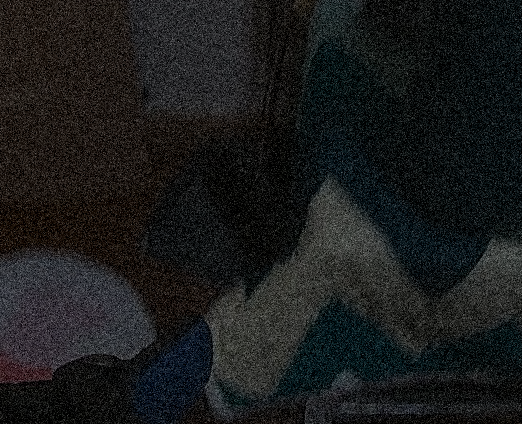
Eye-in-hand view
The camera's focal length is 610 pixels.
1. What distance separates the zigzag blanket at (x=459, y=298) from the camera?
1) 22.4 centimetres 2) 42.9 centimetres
2) 42.9 centimetres
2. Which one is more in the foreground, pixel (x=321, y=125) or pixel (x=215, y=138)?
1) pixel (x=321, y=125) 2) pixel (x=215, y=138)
1) pixel (x=321, y=125)
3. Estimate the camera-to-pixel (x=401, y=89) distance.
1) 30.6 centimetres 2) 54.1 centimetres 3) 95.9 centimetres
2) 54.1 centimetres
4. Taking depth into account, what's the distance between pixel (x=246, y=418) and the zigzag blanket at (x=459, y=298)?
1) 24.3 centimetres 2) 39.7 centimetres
2) 39.7 centimetres
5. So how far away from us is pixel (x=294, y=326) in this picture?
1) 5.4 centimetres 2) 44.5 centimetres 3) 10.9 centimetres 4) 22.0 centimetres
2) 44.5 centimetres
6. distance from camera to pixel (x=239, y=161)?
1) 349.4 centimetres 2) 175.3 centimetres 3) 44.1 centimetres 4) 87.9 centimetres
4) 87.9 centimetres
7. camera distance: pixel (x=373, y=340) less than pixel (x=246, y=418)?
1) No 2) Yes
2) Yes
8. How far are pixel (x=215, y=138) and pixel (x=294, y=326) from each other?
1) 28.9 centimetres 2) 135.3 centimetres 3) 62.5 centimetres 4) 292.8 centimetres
3) 62.5 centimetres
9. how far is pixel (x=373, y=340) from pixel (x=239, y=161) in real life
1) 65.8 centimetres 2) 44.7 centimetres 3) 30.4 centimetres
2) 44.7 centimetres
